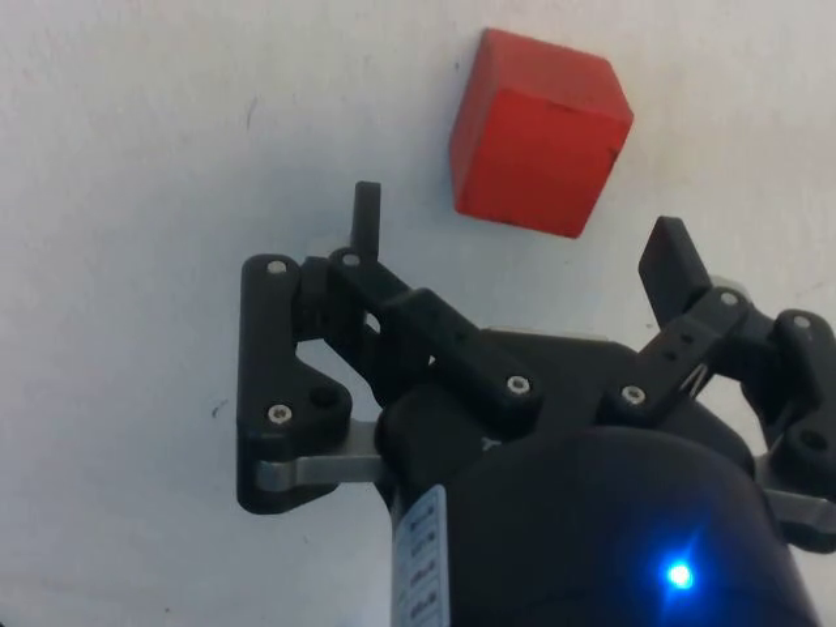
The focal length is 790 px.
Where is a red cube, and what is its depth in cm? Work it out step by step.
Position in the image: (538, 135)
Opposite edges: (514, 224), (565, 47)
Size in pixels = sqrt((565 - 514)^2 + (224 - 47)^2) = 184 px
Physical size: about 6.6 cm
Depth = focal length * physical size / size in pixels = 790 * 6.6 / 184 = 28.3 cm
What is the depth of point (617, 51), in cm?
29.7
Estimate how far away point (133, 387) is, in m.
0.410
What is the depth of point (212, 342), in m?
0.390
